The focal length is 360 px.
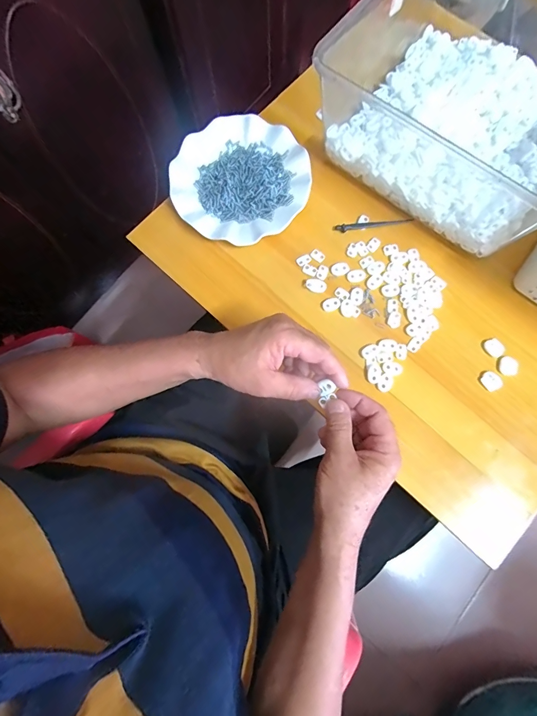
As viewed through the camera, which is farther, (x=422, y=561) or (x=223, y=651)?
(x=422, y=561)

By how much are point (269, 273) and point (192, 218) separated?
0.122m

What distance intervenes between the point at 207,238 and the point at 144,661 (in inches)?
16.39

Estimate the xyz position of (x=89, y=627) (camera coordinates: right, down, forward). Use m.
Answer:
(-0.102, 0.154, 0.206)

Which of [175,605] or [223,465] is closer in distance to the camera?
[175,605]

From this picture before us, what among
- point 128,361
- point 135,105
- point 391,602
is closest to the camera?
point 128,361

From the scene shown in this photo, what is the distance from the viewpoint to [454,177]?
17.12 inches

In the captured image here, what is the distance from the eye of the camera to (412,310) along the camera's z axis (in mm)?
449

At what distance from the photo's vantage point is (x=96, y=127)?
647 mm

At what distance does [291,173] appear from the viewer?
48.3 centimetres

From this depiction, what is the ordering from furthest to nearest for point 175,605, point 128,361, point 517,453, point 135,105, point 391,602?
point 391,602, point 135,105, point 517,453, point 128,361, point 175,605

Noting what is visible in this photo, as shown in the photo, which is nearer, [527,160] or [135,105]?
[527,160]

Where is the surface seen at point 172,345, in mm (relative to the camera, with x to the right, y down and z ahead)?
(-93, -12, 348)

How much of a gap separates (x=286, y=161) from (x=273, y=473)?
16.79 inches

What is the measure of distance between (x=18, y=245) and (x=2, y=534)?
28.31 inches

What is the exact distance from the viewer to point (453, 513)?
410mm

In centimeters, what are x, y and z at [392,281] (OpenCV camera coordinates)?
(15.7, -9.8, 45.8)

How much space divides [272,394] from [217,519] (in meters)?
0.157

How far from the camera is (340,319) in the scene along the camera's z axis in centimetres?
45.2

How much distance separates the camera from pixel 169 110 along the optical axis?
719 mm

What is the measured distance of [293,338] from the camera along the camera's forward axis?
322 mm

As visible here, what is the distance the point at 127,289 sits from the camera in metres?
1.005

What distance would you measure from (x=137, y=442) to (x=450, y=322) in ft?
1.384
